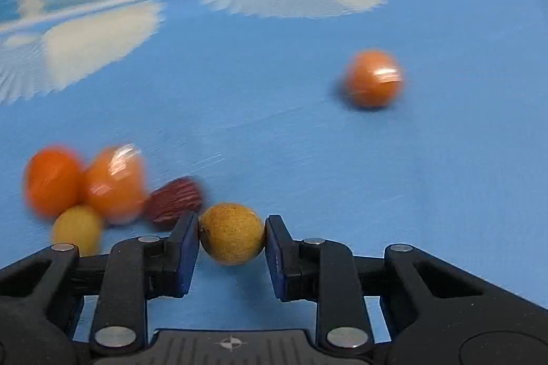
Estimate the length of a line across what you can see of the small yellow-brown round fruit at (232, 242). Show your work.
Real span ≈ 2.1 cm
Opposite edges: (232, 203), (232, 264)
Span in the image = 264 − 203 = 61 px
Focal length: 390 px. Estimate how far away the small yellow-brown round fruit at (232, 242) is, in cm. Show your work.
Depth = focal length × real span ÷ span in the image = 390 × 2.1 ÷ 61 = 13.4 cm
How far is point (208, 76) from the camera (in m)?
0.28
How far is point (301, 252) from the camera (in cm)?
10.2
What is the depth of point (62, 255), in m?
0.08
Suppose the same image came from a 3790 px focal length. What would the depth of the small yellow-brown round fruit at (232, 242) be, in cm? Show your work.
Depth = focal length × real span ÷ span in the image = 3790 × 2.1 ÷ 61 = 130.5 cm
